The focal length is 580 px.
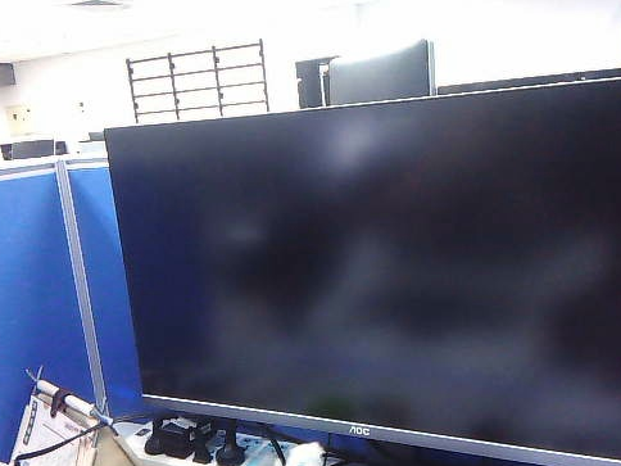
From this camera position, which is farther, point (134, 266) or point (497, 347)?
point (134, 266)

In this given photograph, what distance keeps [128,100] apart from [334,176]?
6103mm

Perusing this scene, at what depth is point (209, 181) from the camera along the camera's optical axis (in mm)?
675

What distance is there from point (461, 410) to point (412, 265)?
16.0 cm

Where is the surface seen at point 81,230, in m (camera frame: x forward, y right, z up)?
(0.979, -0.375, 0.004)

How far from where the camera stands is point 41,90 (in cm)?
629.9

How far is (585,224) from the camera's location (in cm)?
51.3

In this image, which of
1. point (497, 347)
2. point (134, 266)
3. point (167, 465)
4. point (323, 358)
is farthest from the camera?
point (167, 465)

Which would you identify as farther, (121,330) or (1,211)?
(121,330)

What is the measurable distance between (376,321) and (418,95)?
1.246 ft

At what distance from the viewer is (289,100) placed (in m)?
6.190

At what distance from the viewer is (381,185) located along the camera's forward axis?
588mm

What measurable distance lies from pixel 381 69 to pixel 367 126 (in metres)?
0.362

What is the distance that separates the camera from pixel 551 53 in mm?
5828

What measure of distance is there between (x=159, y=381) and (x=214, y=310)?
0.143m

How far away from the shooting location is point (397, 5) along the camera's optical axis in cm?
613.4

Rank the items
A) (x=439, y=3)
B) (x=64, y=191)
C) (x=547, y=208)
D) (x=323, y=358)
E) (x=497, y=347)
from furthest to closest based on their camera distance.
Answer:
(x=439, y=3) > (x=64, y=191) > (x=323, y=358) > (x=497, y=347) > (x=547, y=208)

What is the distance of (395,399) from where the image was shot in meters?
0.629

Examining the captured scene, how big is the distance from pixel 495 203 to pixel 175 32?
6.099 m

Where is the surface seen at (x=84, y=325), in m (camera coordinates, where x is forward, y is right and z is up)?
(1.003, -0.380, -0.155)

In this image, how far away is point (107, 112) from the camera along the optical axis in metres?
6.276

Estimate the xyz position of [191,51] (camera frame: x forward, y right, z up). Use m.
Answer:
(6.110, -1.225, 1.873)
